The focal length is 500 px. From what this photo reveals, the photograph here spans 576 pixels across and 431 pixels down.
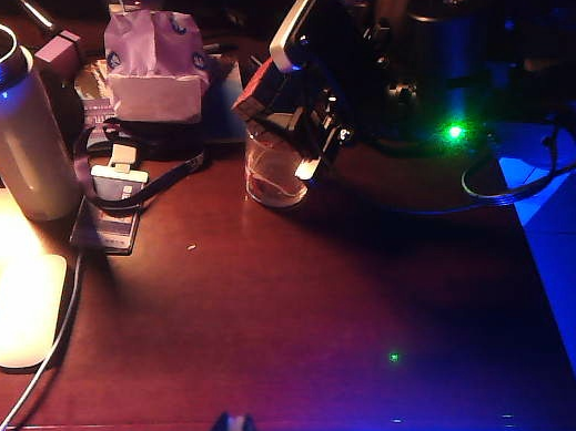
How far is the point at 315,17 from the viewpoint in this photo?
369 millimetres

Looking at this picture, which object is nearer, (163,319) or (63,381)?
(63,381)

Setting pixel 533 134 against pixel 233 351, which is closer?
pixel 533 134

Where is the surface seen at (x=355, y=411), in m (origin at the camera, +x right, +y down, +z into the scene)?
(0.061, 0.178, 0.456)

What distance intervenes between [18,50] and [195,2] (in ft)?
1.35

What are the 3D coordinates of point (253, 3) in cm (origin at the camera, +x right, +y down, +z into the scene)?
(-5.1, -31.4, 75.2)

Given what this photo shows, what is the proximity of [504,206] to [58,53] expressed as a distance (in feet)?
1.88

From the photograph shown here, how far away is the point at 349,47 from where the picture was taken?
1.308 ft

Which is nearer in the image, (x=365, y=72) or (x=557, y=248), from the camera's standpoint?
(x=365, y=72)

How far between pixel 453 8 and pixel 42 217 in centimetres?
43.5

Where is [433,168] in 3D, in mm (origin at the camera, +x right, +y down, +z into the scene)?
(181, -58, 630)

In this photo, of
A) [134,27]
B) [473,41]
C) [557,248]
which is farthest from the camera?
[557,248]

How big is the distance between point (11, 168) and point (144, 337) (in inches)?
7.74

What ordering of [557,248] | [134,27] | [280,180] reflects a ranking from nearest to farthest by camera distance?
[280,180]
[134,27]
[557,248]

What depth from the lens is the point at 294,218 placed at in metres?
0.57

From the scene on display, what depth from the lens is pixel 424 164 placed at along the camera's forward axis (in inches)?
24.94

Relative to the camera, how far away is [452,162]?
64.0 cm

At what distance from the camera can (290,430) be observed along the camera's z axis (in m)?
0.44

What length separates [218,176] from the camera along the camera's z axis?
23.22 inches

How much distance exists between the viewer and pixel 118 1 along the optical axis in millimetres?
690

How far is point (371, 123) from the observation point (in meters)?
0.41

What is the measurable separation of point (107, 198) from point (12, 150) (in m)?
0.12

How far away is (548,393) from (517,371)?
0.03 m
